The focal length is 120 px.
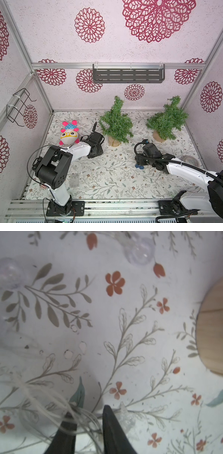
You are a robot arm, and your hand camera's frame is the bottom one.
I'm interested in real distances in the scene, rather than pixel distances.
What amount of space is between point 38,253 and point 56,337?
0.176ft

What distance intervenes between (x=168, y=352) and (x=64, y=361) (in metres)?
0.09

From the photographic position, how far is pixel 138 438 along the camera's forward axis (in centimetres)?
11.5

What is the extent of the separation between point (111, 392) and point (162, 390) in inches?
1.87

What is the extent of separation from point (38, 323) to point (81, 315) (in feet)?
0.10

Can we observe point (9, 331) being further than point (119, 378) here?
No

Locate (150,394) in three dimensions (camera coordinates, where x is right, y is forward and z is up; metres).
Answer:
(0.033, 0.115, -0.042)

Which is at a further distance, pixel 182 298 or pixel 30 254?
pixel 182 298

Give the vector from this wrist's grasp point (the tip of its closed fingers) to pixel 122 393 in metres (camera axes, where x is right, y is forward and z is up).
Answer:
(0.023, 0.011, 0.010)

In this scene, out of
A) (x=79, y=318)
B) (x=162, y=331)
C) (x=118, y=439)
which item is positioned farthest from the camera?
(x=162, y=331)

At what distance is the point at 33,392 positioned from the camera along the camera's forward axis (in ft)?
0.27

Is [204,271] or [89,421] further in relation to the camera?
[204,271]

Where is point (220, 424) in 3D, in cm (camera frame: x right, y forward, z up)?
(10.8, 14.5, -7.8)

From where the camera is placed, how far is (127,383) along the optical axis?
106mm

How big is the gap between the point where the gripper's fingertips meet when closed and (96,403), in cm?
0.6

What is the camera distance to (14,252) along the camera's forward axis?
7.1cm

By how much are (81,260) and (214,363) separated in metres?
0.14

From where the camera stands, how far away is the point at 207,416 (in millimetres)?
139

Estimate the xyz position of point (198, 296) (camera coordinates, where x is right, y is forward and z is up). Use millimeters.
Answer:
(73, 120, 37)

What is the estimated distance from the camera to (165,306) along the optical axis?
0.362ft

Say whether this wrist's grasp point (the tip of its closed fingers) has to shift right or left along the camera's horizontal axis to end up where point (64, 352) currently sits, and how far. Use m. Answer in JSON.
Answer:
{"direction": "left", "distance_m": 0.020}

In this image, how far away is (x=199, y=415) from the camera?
135mm

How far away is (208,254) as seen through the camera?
0.390ft

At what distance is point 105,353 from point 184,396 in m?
0.09

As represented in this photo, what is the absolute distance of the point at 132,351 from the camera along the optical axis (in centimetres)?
10.5

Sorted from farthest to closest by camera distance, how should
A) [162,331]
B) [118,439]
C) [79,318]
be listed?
[162,331], [79,318], [118,439]

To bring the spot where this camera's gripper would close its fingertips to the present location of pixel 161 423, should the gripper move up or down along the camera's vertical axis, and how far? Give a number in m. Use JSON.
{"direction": "down", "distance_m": 0.020}
